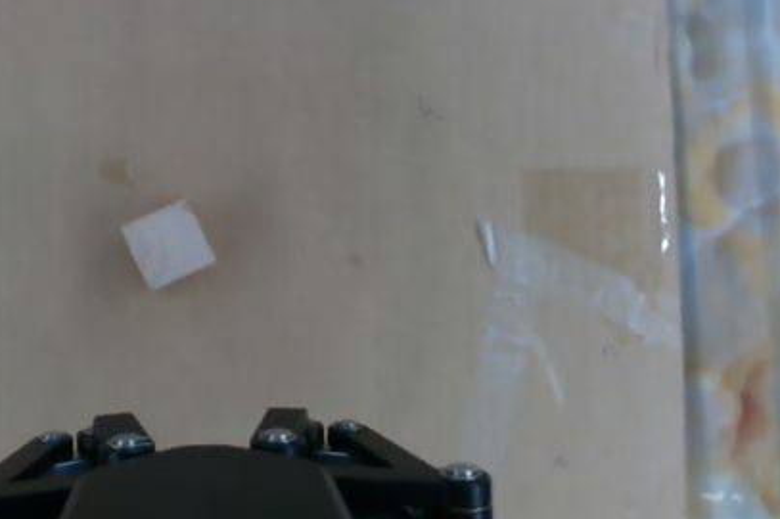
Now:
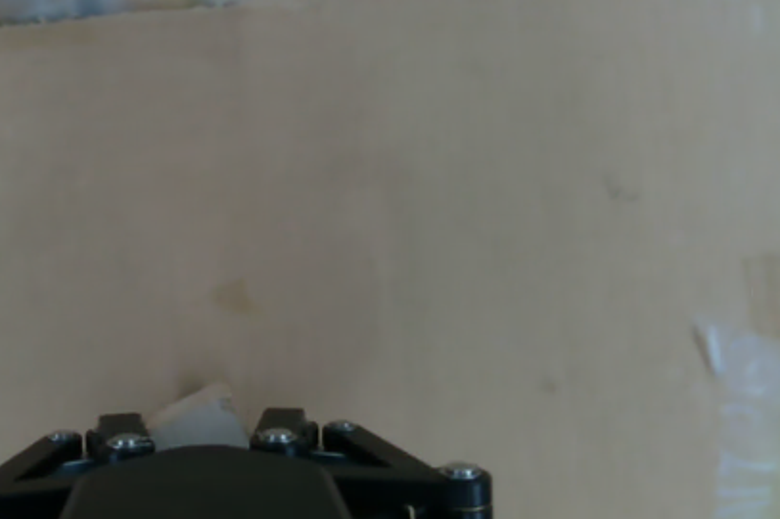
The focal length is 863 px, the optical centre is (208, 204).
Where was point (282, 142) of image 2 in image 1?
[169, 50]
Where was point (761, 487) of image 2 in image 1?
[523, 351]
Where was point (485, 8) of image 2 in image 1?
out of view
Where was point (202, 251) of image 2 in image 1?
[98, 132]
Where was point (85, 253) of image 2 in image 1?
[4, 126]
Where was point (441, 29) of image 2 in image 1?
out of view
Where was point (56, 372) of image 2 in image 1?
out of view
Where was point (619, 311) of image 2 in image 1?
[423, 204]
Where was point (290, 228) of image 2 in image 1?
[169, 119]
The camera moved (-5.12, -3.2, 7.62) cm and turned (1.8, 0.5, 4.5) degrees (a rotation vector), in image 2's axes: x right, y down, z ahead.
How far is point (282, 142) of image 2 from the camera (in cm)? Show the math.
Same point in image 1: (169, 50)
Lens distortion: small
Without the rotation = (169, 50) rotated by (-1.8, -0.5, -4.5) degrees = (151, 82)
Parallax in x = 151 - 282 = -131 px
Pixels from centre = 151 - 208 = -57 px
Depth = (focal length * move right - pixels from centre * move ahead) / parallax = (863 * (-5.12) - (-57) * 7.62) / (-131) = (-4418.56 - (-434.34)) / (-131) = -3984.22 / (-131) = 30.4 cm
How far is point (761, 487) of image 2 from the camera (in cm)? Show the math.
Same point in image 1: (523, 351)
Lens distortion: small
Without the rotation = (523, 351) rotated by (-1.8, -0.5, -4.5) degrees = (528, 354)
Parallax in x = 528 - 761 = -233 px
Pixels from centre = 528 - 208 = 320 px
Depth = (focal length * move right - pixels from centre * move ahead) / parallax = (863 * (-5.12) - 320 * 7.62) / (-233) = (-4418.56 - 2438.4) / (-233) = -6856.96 / (-233) = 29.4 cm
